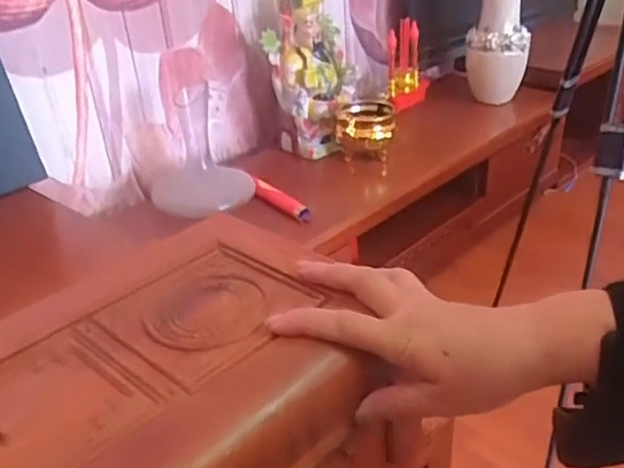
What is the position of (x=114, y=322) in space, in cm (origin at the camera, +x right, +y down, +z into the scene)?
(-11.9, 5.4, 39.0)

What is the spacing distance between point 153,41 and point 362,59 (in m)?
0.70

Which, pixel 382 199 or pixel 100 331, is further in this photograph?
pixel 382 199

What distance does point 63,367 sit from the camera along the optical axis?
358 mm

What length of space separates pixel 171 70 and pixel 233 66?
173mm

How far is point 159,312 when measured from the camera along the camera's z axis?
0.40 meters

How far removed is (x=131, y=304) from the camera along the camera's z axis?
40.2 cm

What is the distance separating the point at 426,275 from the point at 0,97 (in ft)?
3.39

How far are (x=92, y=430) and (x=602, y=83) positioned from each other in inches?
91.53

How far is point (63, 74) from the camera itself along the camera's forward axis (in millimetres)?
1318

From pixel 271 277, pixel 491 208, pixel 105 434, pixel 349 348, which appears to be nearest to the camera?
pixel 105 434

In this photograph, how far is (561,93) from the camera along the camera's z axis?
1.10 metres

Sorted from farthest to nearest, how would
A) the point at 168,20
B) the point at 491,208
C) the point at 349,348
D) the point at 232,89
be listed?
the point at 491,208 → the point at 232,89 → the point at 168,20 → the point at 349,348

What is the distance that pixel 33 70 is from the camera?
128.0cm

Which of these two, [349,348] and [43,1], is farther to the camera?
[43,1]

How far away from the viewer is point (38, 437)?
311 mm

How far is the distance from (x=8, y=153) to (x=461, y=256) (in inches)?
43.07

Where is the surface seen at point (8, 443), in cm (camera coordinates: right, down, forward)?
(-14.6, 10.1, 31.0)

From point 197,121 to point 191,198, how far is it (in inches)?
6.42

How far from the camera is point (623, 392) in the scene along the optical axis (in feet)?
1.06

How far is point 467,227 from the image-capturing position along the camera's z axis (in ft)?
5.88

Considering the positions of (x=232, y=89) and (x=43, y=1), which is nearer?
(x=43, y=1)

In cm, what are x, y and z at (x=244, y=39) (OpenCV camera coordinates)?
(-16.1, -46.1, 156.9)
